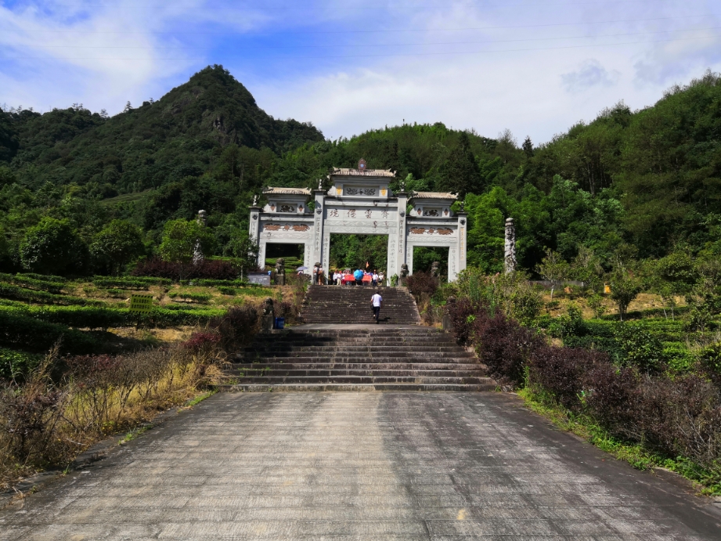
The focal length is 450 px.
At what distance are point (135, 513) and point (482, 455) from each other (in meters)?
3.22

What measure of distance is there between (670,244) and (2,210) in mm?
43986

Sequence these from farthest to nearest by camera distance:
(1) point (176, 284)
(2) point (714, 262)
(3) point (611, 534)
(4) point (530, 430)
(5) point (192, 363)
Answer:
(1) point (176, 284) > (2) point (714, 262) > (5) point (192, 363) > (4) point (530, 430) > (3) point (611, 534)

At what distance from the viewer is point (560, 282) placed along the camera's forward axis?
23766mm

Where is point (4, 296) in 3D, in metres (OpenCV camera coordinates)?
(-11.25, 0.82, 14.23)

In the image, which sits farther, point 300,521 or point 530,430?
point 530,430

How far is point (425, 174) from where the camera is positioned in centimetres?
4956

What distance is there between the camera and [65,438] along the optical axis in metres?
4.49

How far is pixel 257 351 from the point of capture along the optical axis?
10359 mm

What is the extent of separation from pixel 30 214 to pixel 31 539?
2879 cm

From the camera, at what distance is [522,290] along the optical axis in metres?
14.7

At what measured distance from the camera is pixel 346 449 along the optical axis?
4.84 metres

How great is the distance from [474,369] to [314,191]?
20558mm

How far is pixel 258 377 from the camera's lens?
8.76 m

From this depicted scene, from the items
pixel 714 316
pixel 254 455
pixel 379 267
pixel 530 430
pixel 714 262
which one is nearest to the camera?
pixel 254 455

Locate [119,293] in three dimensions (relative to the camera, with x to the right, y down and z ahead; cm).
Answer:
(-985, 93, 1842)

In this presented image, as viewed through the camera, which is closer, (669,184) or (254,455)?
(254,455)

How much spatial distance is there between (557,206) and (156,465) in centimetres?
3816

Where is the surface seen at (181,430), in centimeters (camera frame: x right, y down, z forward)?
(-218, 195, 549)

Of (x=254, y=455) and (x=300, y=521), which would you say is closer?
(x=300, y=521)

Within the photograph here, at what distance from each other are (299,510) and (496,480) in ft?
5.88

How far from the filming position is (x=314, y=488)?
12.6 ft

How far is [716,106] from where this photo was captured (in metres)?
28.0
